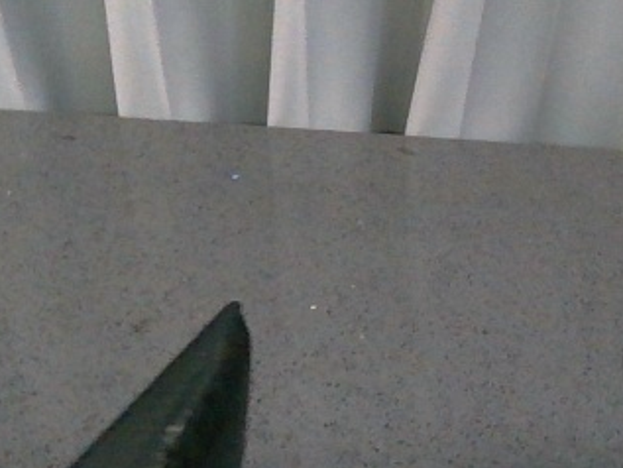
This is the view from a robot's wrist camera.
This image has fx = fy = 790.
> Does pixel (x=205, y=415) appear deeper in the image than pixel (x=427, y=341)? True or false?
false
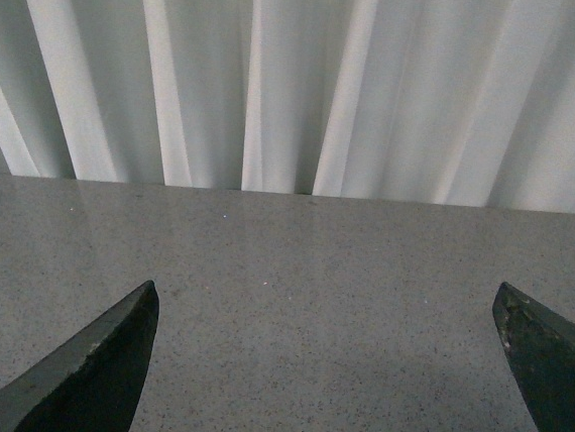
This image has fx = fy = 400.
> Does pixel (x=47, y=306) appear deeper in the image than pixel (x=337, y=409)? True or false?
true
